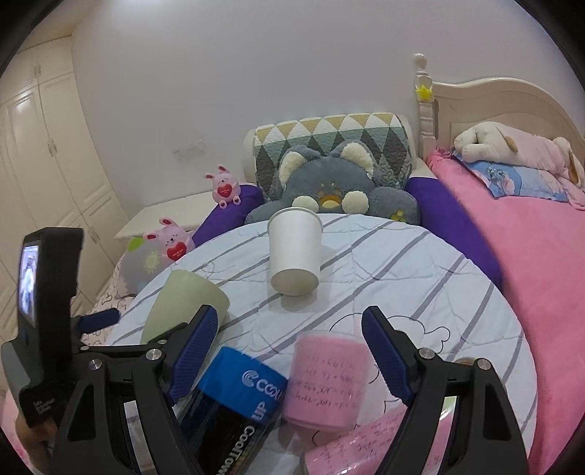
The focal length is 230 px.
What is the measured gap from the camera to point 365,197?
72.3cm

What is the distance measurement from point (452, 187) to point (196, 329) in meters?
0.884

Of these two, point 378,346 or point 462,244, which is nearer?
point 378,346

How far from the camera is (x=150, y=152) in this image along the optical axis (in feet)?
3.906

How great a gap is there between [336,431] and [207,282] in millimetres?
176

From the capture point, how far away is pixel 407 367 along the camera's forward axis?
0.067 metres

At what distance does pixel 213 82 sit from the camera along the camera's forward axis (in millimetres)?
857

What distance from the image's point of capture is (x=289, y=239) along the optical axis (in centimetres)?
24.9

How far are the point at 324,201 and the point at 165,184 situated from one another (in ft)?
3.872

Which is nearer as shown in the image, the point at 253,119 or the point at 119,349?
the point at 119,349

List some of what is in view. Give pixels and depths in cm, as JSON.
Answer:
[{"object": "pink cup", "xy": [325, 380], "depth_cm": 12.8}, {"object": "green cup", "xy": [183, 303], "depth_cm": 19.5}]

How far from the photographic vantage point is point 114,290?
1040 mm

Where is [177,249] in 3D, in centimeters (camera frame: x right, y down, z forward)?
(-29.8, -0.1, 54.9)

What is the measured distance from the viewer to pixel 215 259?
340mm

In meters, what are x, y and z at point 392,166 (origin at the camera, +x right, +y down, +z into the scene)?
(0.406, -0.331, 0.780)

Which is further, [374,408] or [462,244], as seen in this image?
[462,244]

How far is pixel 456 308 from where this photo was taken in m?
0.186

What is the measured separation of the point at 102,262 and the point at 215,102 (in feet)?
4.928
